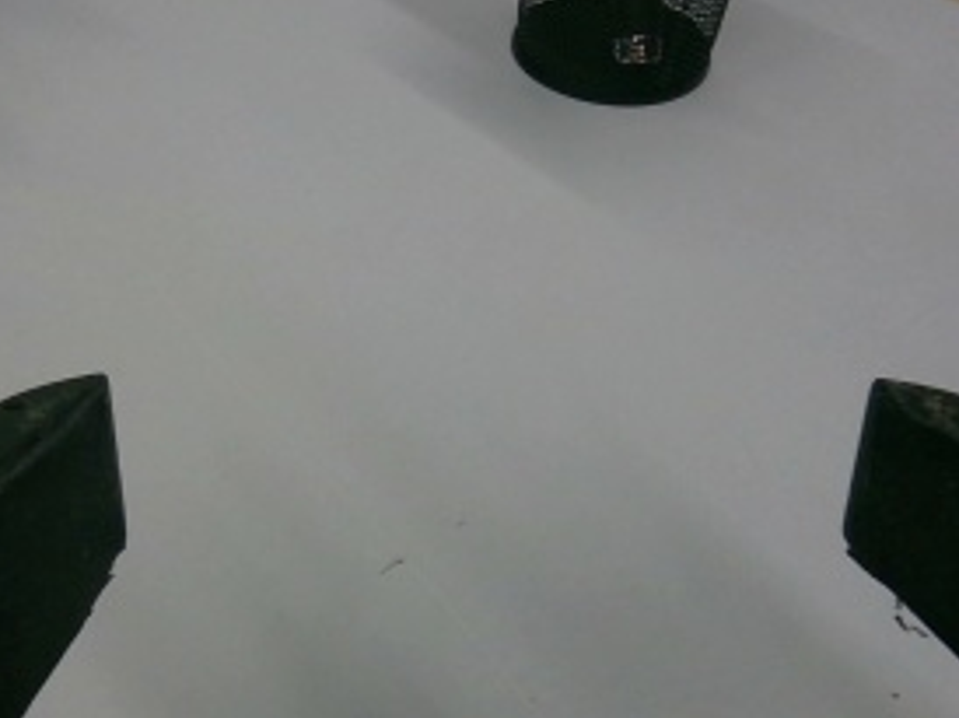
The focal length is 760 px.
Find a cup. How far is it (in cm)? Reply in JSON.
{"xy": [628, 5], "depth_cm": 27.1}
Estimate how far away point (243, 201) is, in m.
0.260
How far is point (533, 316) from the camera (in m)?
0.228
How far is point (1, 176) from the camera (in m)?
0.268
